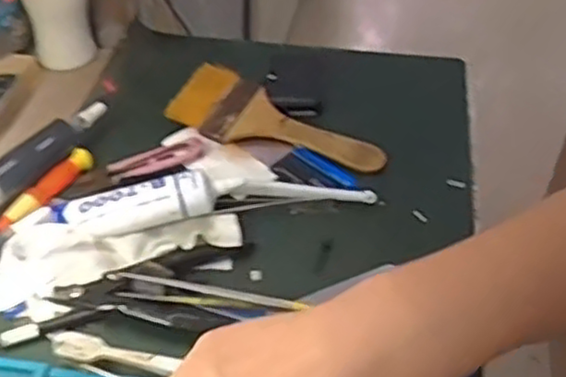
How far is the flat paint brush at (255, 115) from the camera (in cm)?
52.6
